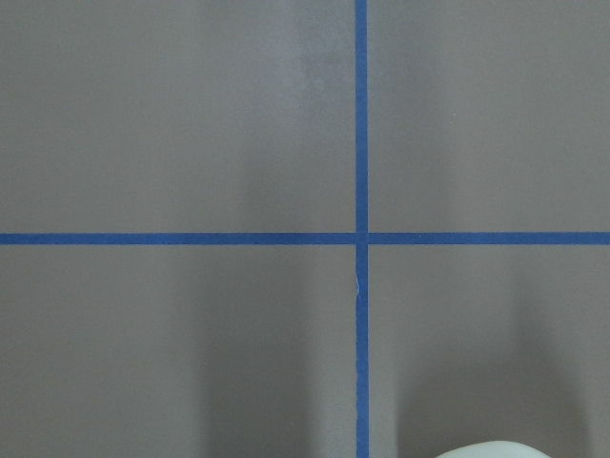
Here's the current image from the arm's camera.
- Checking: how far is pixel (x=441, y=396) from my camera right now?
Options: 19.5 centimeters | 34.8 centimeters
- 34.8 centimeters
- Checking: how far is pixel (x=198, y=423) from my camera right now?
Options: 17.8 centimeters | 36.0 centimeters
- 36.0 centimeters
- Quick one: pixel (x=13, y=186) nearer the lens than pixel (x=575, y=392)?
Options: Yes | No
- No
